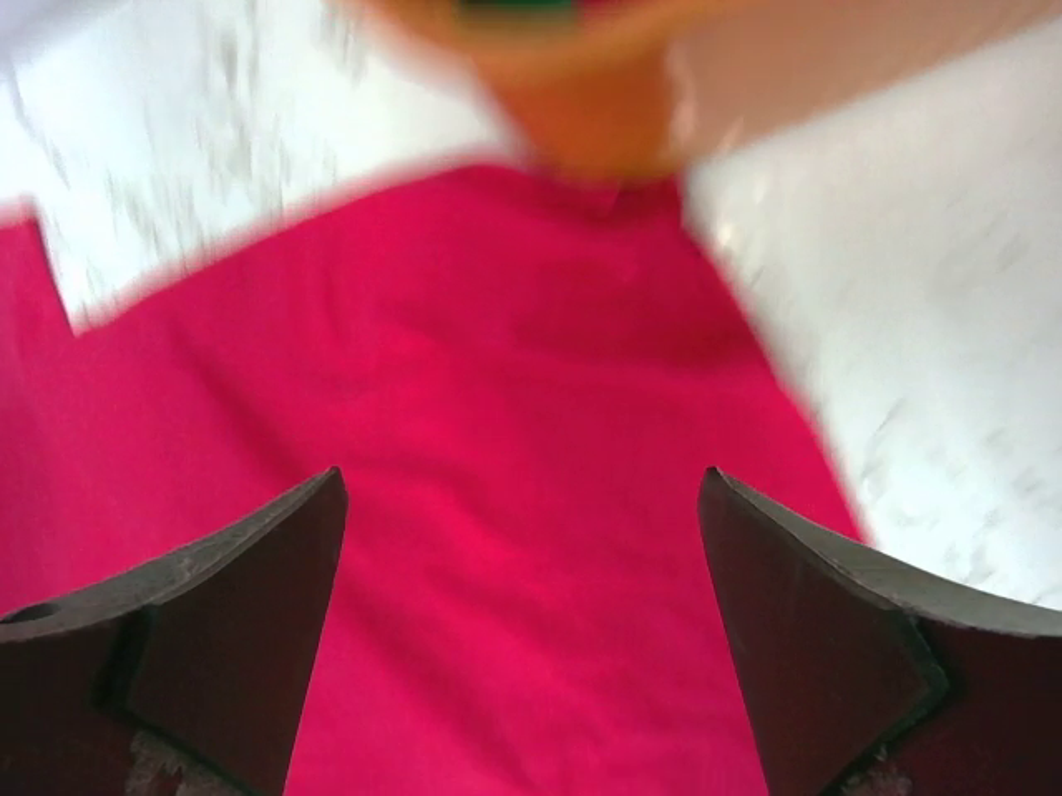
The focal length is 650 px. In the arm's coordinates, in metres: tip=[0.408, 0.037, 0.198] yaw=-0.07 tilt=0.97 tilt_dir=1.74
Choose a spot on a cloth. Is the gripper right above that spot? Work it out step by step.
Cloth: at (521, 364)
Where the gripper would land: (640, 462)
Offset right in the image ≈ -0.059 m
Offset up in the image ≈ 0.051 m
Image right, in the arm's axes = (cos(yaw), sin(yaw)) = (cos(-0.07), sin(-0.07)) = (0.998, -0.070)
Image up, in the arm's axes = (-sin(yaw), cos(yaw)) = (0.070, 0.998)
Move = offset right * image right + offset up * image up = -0.059 * (0.998, -0.070) + 0.051 * (0.070, 0.998) = (-0.055, 0.055) m
Target = tip + move = (0.408, 0.037) + (-0.055, 0.055) = (0.353, 0.092) m
Distance to move = sqrt((-0.055)^2 + 0.055^2) = 0.078 m
Lined up (within 0.02 m)? 0.078 >= 0.02, so no
